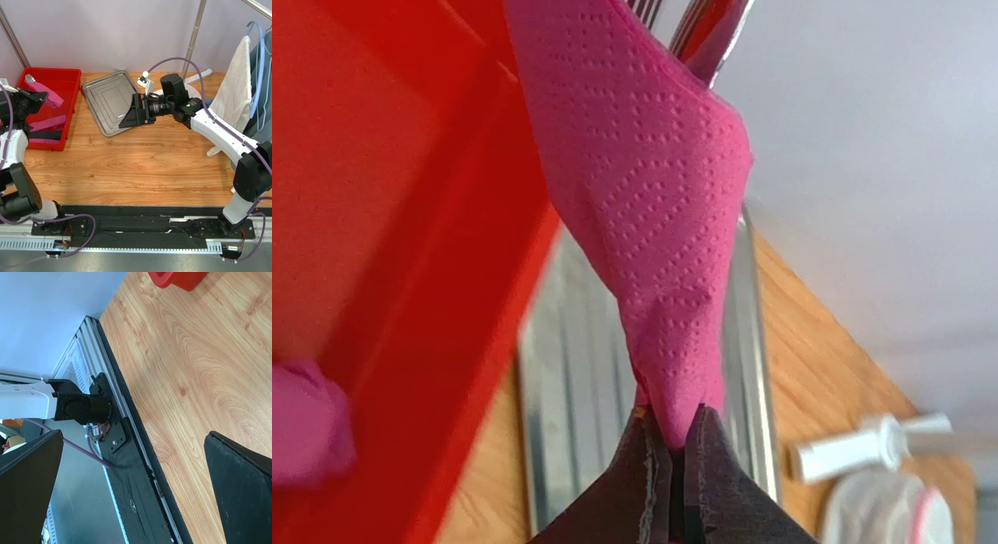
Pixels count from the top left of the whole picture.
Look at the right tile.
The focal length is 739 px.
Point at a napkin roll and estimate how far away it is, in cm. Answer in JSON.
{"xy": [646, 174], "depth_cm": 10.8}
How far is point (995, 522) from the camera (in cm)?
104.3
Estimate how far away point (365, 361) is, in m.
0.341
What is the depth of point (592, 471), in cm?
44.3
